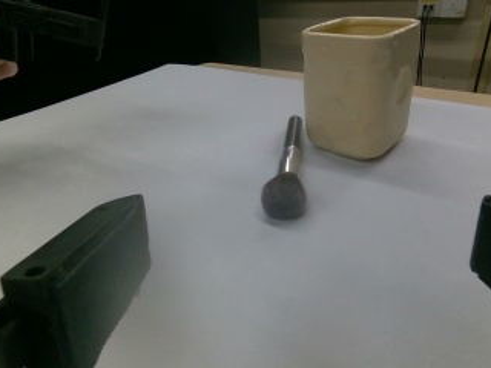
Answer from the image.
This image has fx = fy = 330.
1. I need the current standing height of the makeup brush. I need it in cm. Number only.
2.5
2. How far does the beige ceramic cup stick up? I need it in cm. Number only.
10.8
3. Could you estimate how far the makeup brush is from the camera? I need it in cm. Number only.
23.9
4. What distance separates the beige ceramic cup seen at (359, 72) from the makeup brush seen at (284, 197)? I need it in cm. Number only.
11.3
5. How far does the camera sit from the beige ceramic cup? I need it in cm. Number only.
25.7
